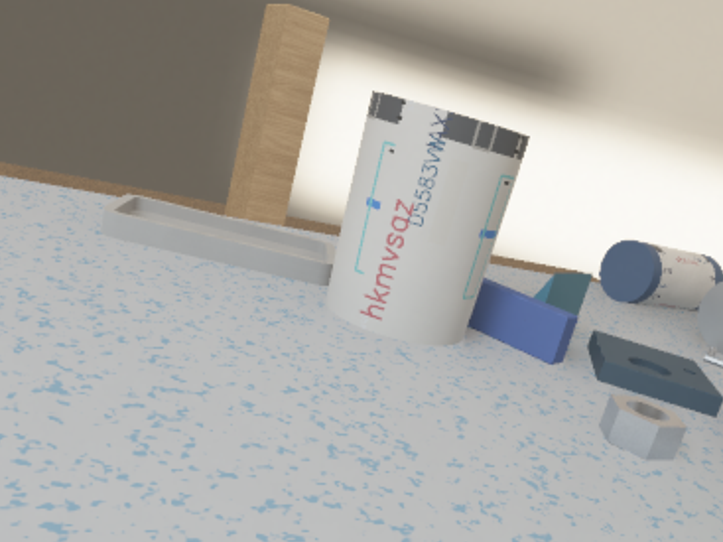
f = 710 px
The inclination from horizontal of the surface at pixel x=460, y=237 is 88°.
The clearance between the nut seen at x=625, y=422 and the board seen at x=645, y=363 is 0.07 metres.
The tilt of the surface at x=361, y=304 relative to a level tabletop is 88°.
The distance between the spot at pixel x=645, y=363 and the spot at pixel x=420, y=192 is 0.19 metres.
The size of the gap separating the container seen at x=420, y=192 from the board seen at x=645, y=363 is 0.08 metres.
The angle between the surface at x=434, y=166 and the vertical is 1°.
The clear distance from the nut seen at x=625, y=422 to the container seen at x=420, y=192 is 0.10 metres.
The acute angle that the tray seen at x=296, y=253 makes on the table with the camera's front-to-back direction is 83°.
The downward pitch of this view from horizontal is 12°.
